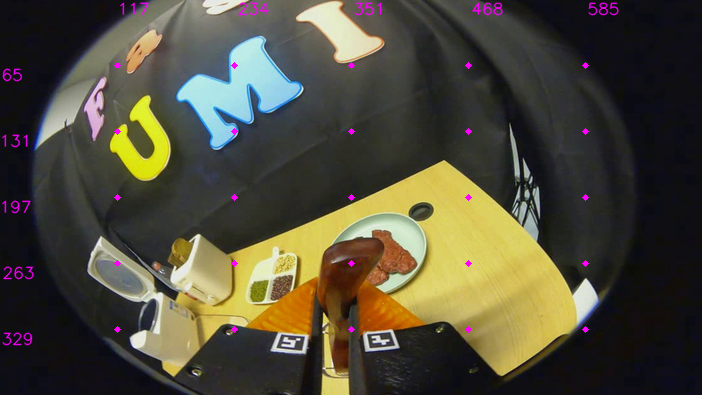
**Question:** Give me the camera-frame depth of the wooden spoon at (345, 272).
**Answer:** 8.3 centimeters.

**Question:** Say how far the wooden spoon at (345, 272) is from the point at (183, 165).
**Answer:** 71.6 centimeters.

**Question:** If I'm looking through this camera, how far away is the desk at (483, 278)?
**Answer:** 22.7 centimeters.

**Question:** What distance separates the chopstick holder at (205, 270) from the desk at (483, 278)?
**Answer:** 60.2 centimeters.

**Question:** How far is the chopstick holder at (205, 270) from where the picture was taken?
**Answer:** 39.7 centimeters.

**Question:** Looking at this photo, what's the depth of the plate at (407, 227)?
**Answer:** 35.9 centimeters.

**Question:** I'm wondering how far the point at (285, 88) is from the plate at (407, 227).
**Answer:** 50.3 centimeters.

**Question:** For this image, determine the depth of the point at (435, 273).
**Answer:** 27.7 centimeters.

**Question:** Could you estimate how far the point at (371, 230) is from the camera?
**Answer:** 39.8 centimeters.

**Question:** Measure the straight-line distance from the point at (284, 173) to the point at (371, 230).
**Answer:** 34.0 centimeters.

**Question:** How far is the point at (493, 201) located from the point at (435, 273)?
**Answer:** 18.9 centimeters.

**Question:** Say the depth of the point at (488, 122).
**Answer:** 44.9 centimeters.

